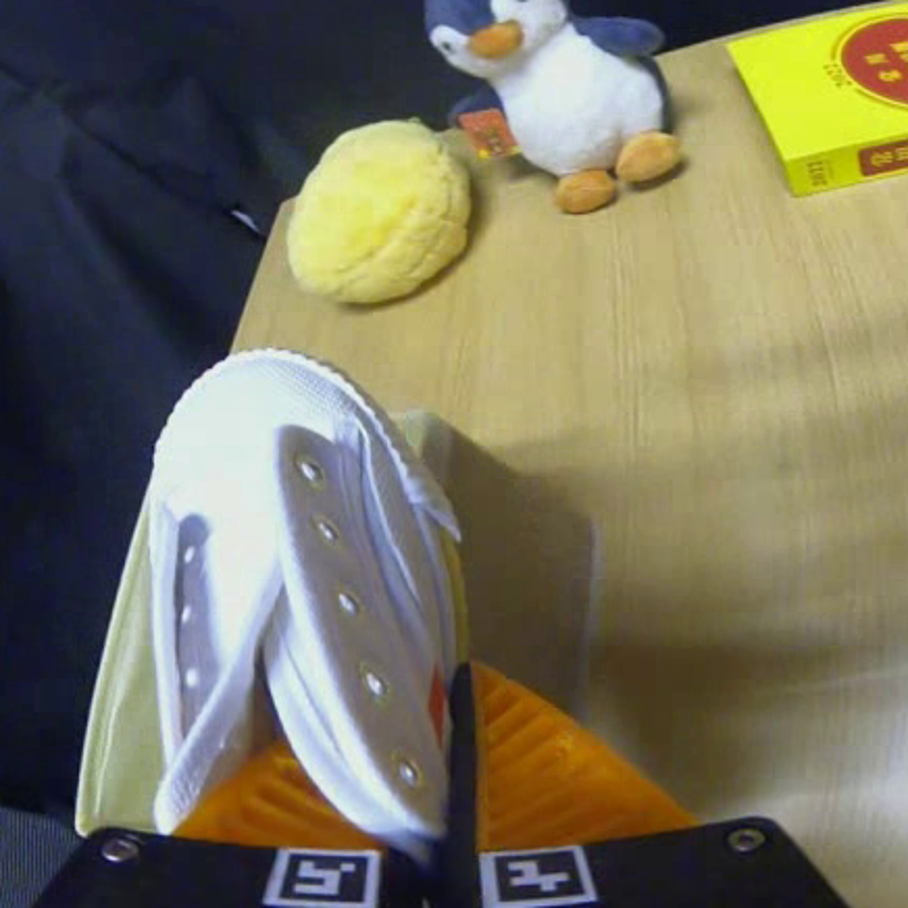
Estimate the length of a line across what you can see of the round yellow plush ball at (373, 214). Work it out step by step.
True span ≈ 14.5 cm
Opposite edges: (288, 214), (473, 214)
Span in the image = 473 − 288 = 185 px
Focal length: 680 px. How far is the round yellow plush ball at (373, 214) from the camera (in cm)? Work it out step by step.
Distance from the camera = focal length × true span / span in the image = 680 × 14.5 / 185 = 53.3 cm
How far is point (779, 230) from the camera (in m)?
0.389
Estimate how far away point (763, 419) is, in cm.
34.3
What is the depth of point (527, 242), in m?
0.514
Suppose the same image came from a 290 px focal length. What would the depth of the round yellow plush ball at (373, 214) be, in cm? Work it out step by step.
Distance from the camera = focal length × true span / span in the image = 290 × 14.5 / 185 = 22.7 cm
